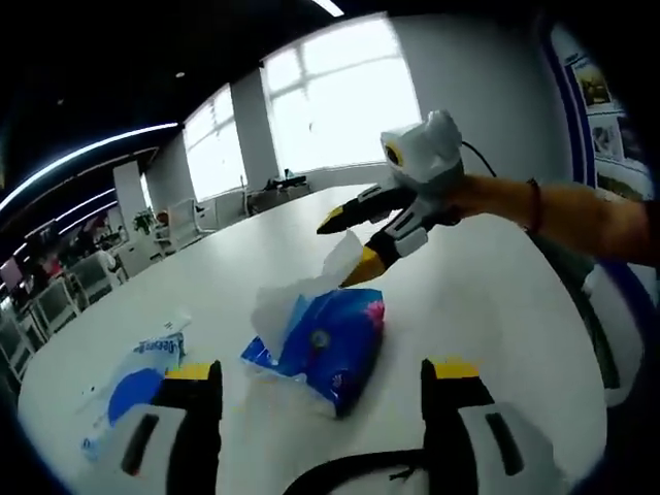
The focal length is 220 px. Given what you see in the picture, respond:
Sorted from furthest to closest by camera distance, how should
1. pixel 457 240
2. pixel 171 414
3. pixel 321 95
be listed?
pixel 321 95
pixel 457 240
pixel 171 414

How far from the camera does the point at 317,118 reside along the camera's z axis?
6.603ft

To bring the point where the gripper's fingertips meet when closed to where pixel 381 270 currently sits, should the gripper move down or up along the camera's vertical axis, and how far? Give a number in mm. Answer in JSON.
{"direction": "up", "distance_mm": 42}

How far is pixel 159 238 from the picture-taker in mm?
2235

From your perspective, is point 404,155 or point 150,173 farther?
point 150,173

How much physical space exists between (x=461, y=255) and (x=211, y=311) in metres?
0.446

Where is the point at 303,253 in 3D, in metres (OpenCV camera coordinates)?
(-0.050, -0.018, 0.479)

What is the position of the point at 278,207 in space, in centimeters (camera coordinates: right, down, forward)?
(-27.8, -31.6, 123.3)

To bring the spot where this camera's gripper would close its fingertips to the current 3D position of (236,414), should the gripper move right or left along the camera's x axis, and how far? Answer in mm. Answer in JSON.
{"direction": "left", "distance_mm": 79}

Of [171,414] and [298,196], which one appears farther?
[298,196]

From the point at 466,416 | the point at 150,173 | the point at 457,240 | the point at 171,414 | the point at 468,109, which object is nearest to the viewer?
the point at 466,416

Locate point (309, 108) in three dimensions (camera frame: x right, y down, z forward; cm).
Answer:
(-18.1, -171.4, 199.5)

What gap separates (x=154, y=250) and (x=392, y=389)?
316.4cm

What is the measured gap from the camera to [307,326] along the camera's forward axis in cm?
17.1

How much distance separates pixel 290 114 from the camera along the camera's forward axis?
7.024ft

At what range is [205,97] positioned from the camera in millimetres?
2543

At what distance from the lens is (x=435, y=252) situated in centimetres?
37.4

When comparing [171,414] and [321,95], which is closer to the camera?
[171,414]

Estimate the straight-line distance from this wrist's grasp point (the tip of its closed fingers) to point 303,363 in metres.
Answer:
0.042

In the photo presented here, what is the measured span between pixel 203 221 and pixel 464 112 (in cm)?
329.0

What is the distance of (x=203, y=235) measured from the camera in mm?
2292

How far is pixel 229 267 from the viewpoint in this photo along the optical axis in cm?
48.3

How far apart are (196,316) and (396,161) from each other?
36.7 centimetres

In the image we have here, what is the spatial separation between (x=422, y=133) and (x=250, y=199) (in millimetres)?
2545

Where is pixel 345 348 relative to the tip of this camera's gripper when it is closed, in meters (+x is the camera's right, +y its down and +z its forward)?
(0.019, 0.022, 0.048)

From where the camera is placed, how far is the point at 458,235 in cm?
42.3

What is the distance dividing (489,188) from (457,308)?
0.148m
